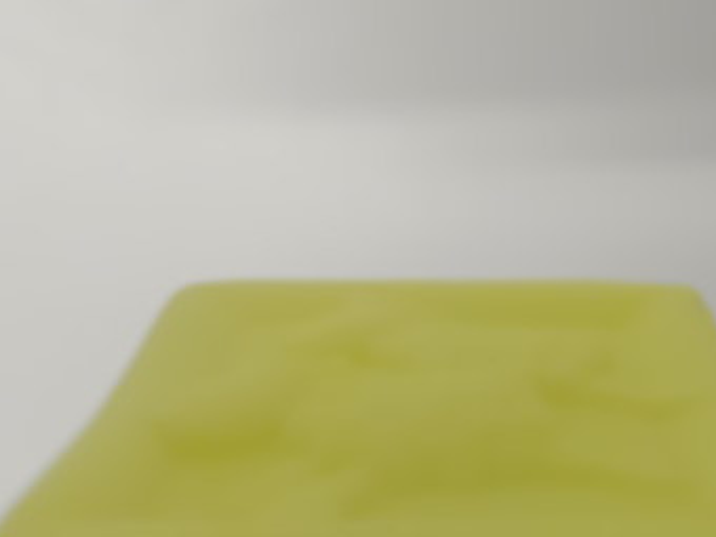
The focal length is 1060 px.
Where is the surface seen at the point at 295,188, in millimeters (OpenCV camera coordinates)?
(-21, -27, 358)

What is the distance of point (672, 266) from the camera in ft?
1.166

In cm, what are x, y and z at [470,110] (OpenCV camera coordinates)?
(3.7, -5.2, 34.6)

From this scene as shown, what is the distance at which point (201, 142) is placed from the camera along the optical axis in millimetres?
357

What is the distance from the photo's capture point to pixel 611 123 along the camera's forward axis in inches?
13.52

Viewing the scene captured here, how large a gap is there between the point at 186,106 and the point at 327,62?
0.049 metres

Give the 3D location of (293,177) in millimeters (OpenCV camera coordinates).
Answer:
(-21, -30, 357)

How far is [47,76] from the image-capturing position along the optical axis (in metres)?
0.355

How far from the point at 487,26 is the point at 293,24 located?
6.2cm

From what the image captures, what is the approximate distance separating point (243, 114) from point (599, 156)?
11.8 centimetres

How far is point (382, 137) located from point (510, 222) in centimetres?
5.1

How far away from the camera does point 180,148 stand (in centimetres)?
35.8

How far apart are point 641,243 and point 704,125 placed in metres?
0.044

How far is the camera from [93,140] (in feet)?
1.180

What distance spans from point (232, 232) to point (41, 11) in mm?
92

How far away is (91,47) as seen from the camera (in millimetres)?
351

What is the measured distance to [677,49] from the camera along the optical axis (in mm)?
335

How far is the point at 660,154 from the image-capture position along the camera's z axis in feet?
1.132
